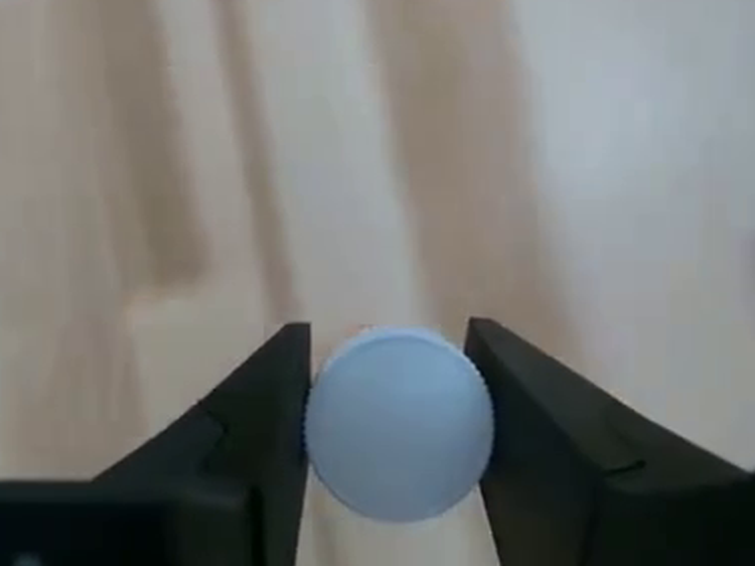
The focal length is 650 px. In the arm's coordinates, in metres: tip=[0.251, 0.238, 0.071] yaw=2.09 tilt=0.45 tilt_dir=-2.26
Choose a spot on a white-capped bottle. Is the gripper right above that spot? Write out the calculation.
White-capped bottle: at (397, 421)
Going straight down, the gripper lands at: (379, 350)
Gap right in the picture ≈ 0.005 m
Gap up in the picture ≈ -0.007 m
Picture right, in the arm's axes = (cos(yaw), sin(yaw)) = (cos(2.09), sin(2.09)) = (-0.496, 0.868)
Picture up, in the arm's axes = (-sin(yaw), cos(yaw)) = (-0.868, -0.496)
Move = gap right × picture right + gap up × picture up = 0.005 × (-0.496, 0.868) + (-0.007) × (-0.868, -0.496) = (0.004, 0.008) m
New position = tip + move = (0.251, 0.238) + (0.004, 0.008) = (0.255, 0.246) m
Length of the move = √(0.004² + 0.008²) = 0.009 m
Lined up (within 0.02 m)? 0.009 < 0.02, so yes
